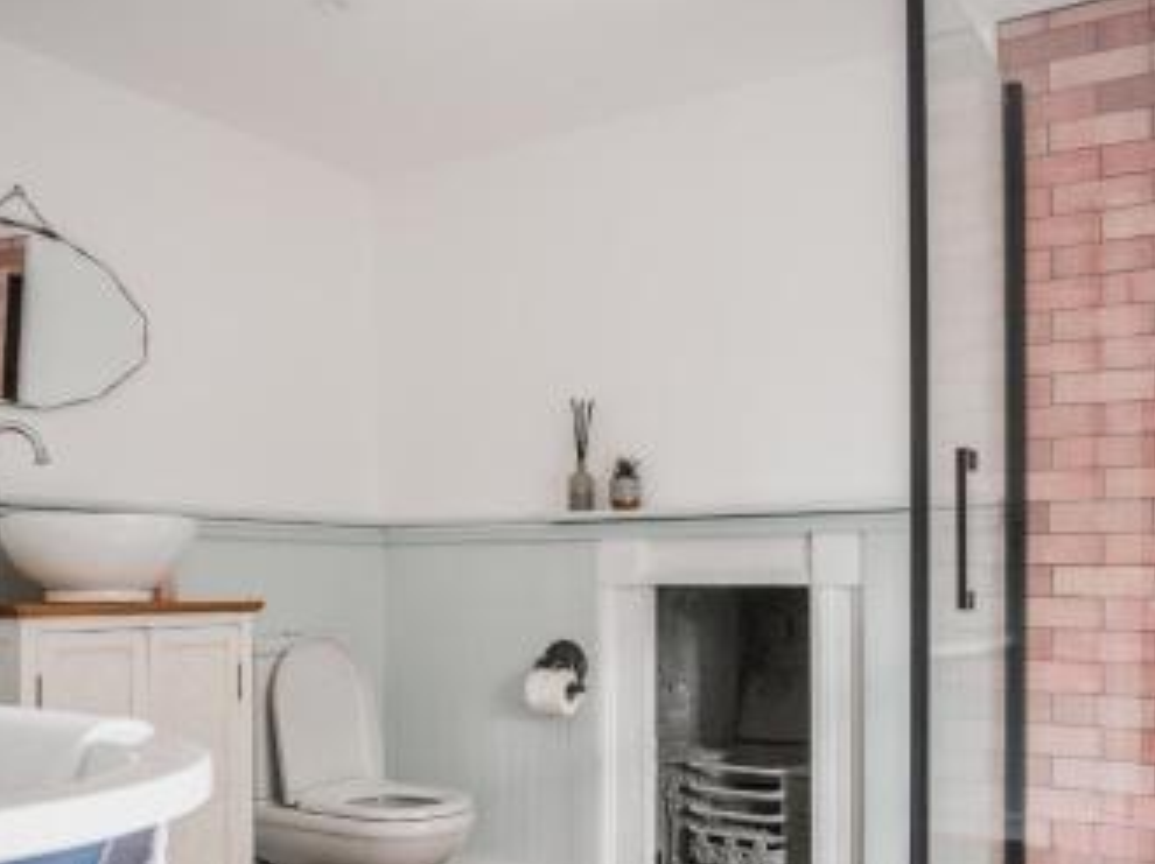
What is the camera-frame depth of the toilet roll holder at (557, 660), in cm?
336.9
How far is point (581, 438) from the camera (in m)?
3.363
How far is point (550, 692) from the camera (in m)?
3.296
